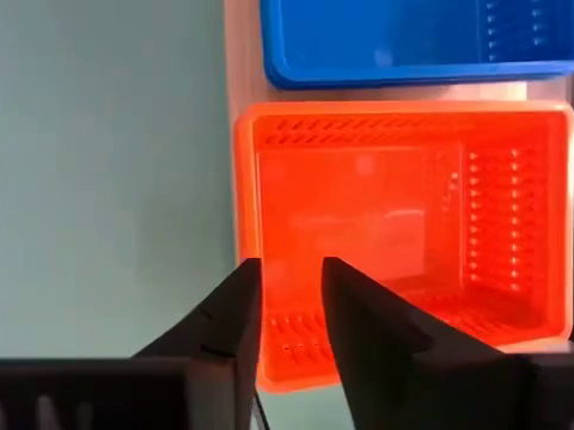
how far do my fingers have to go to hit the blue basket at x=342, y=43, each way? 0.035 m to the right; 0.067 m up; 0.150 m forward.
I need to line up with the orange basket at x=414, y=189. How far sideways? 0.079 m to the right.
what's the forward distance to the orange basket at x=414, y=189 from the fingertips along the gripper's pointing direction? 0.128 m.
